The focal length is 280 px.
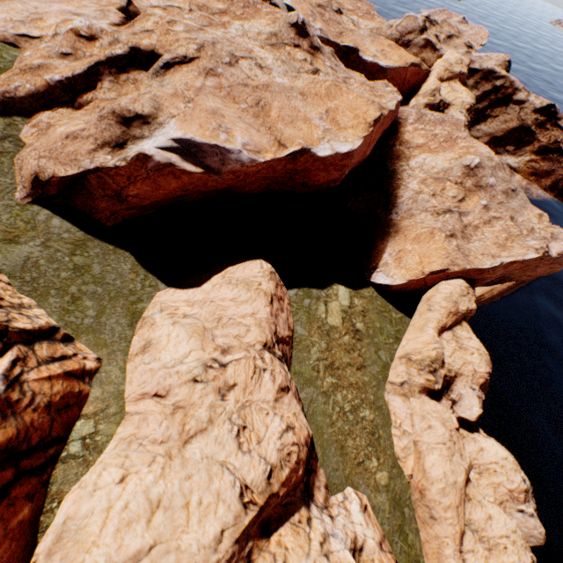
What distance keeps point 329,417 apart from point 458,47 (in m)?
87.1

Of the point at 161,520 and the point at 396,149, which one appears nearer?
the point at 161,520

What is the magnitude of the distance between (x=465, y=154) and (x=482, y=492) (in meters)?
36.0

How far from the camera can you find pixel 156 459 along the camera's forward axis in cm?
1195

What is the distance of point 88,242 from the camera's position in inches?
676

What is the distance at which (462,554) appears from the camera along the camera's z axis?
1666 cm

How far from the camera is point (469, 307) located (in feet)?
84.0

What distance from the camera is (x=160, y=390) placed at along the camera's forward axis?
13078 millimetres

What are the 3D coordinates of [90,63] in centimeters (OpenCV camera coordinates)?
(-1364, -1552, 2006)

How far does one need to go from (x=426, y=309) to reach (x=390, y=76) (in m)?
40.3

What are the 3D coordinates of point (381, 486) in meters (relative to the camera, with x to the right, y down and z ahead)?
(6.33, 13.02, 17.84)

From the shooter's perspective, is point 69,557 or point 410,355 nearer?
point 69,557

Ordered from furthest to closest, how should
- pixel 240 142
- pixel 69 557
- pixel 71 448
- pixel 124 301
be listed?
pixel 240 142 → pixel 124 301 → pixel 71 448 → pixel 69 557

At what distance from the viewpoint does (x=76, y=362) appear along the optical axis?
13.2m

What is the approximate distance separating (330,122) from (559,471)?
35733mm

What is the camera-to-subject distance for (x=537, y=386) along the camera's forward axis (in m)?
28.2

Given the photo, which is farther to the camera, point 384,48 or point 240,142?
point 384,48

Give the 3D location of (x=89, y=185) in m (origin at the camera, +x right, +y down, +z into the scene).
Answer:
(-11.79, -5.91, 17.27)

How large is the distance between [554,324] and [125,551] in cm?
4515

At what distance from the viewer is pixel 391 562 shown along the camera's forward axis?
590 inches

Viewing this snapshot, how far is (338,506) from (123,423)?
12108 mm

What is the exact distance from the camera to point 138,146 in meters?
16.4

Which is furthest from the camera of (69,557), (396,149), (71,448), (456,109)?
(456,109)
